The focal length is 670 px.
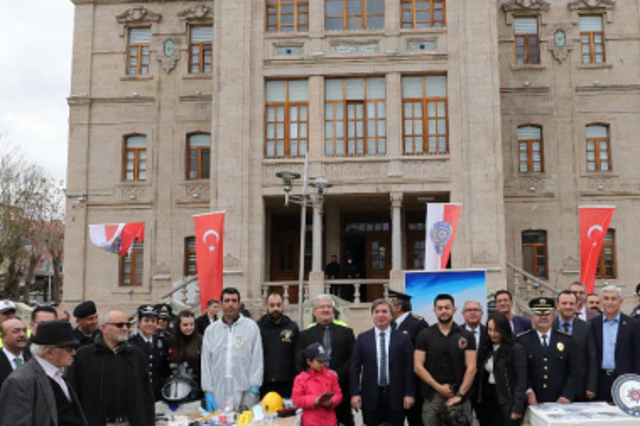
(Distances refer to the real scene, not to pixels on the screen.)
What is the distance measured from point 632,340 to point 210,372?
503 centimetres

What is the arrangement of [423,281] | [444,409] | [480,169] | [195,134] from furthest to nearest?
[195,134], [480,169], [423,281], [444,409]

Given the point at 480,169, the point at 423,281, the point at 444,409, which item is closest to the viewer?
the point at 444,409

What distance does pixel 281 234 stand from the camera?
2618cm

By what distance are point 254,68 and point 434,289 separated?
51.3ft

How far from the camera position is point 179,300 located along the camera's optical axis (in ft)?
77.4

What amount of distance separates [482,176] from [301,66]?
738 centimetres

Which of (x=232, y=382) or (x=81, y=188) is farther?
(x=81, y=188)

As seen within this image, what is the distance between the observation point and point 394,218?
22.7 metres

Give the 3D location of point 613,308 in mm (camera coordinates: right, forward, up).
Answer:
(3532, 7711, -1143)

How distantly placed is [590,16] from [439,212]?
14565mm

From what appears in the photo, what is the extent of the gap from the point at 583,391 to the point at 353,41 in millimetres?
18285

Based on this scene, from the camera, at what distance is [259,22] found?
24.3 m

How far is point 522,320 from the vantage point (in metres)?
9.32

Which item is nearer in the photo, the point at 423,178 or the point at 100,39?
the point at 423,178

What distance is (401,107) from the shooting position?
76.9 feet

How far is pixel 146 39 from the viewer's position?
28035 mm

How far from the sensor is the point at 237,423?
23.3 feet

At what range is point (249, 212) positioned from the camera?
23140 mm

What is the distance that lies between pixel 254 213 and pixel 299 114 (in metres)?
3.88

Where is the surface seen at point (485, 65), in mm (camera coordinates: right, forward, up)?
(5696, 22747, 5050)

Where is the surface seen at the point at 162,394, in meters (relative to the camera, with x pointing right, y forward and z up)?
(-1.82, 8.01, -2.13)

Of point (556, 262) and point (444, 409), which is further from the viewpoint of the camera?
point (556, 262)
